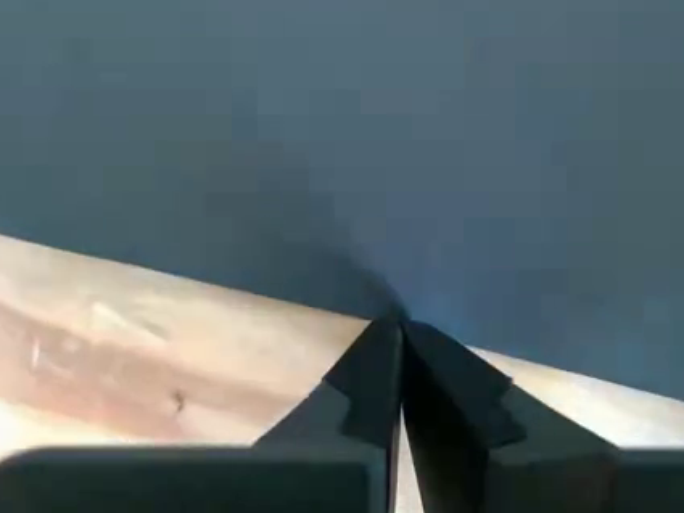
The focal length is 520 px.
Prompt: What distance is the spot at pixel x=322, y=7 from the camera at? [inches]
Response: 3.8 inches

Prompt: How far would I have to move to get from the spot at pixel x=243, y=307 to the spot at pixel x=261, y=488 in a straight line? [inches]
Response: 2.8 inches

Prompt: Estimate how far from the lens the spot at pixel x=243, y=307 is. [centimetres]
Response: 10.4 centimetres

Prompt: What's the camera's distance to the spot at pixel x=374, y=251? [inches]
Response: 4.1 inches

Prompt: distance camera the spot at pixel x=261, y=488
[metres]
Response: 0.034 metres

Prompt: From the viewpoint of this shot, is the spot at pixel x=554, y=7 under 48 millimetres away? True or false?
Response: False

